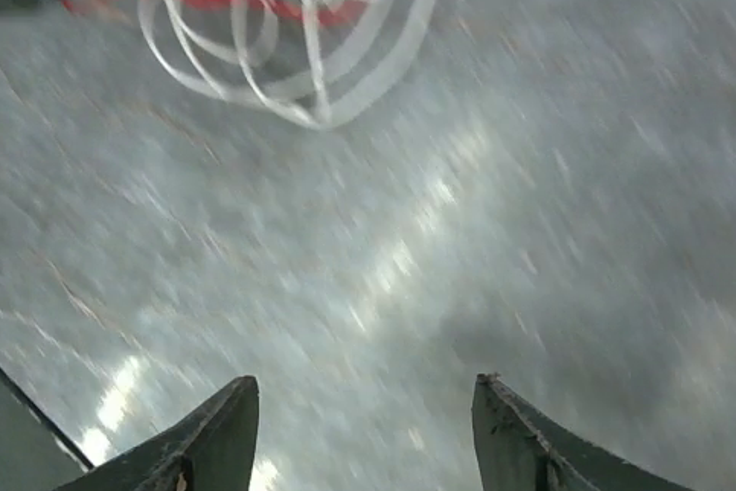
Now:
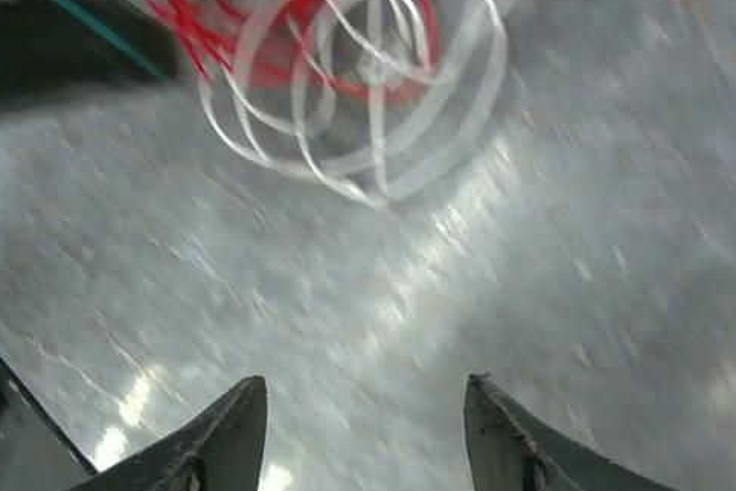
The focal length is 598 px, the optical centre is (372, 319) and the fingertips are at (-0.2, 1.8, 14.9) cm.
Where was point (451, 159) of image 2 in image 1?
[392, 75]
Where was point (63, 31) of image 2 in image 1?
out of view
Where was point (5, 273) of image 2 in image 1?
out of view
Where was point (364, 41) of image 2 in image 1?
out of view
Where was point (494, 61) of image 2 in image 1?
out of view
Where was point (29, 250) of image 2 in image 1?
out of view
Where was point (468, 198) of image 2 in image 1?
[411, 113]
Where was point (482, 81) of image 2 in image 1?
out of view
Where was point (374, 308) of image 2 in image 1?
[323, 233]
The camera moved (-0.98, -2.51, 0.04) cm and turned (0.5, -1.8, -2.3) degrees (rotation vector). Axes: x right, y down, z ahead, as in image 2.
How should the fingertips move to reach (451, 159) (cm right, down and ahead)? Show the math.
Same point in image 1: (392, 75)
Lens distortion: small
With the camera's turn undone = (392, 75) rotated by (-0.5, 1.8, 2.3) degrees = (420, 82)
Disparity in y = 82 - 159 = -77 px
Pixels from centre = 82 - 319 = -237 px
Depth = (focal length * move down - pixels from centre * move ahead) / disparity = (598 * (-2.51) - (-237) * 0.04) / (-77) = (-1500.98 - (-9.48)) / (-77) = -1491.5 / (-77) = 19.4 cm
Right of the camera = (x - centre x) * depth / focal length = (451 - 372) * 19.4 / 598 = 2.6 cm
Down from the camera = (y - centre y) * depth / focal length = (159 - 319) * 19.4 / 598 = -5.2 cm
From the fingertips = (right, down, depth) - fingertips = (2.6, -5.2, 19.4) - (-0.2, 1.8, 14.9) = (2.8, -7.0, 4.5) cm
Is that point where the fingertips would close? no
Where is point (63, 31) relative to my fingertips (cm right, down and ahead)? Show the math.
Same point in image 1: out of view, so can't triangulate
Estimated depth ~ 13.0 cm
Right of the camera ~ -6.8 cm
Down from the camera ~ -6.4 cm
From the fingertips = (right, down, depth) - fingertips = (-6.8, -6.4, 13.0) - (-0.2, 1.8, 14.9) = (-6.6, -8.2, -1.9) cm
Is that point where the fingertips would close? no
